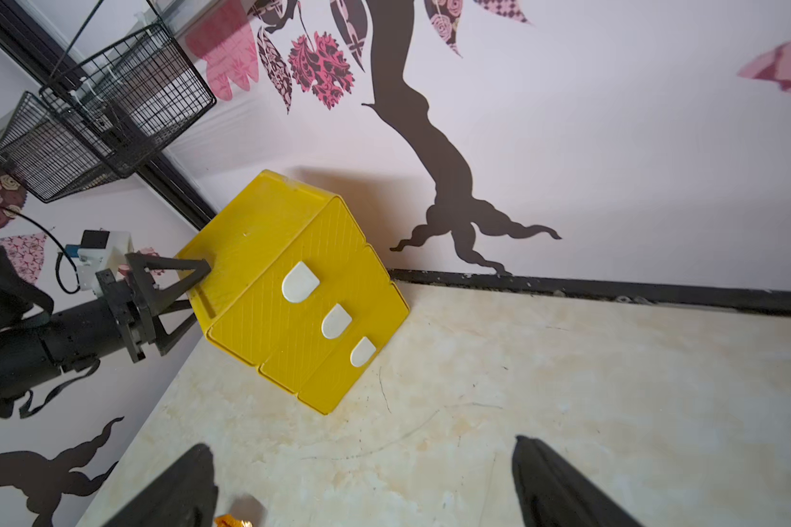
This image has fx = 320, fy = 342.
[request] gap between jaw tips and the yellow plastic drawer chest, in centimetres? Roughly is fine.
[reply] 27 cm
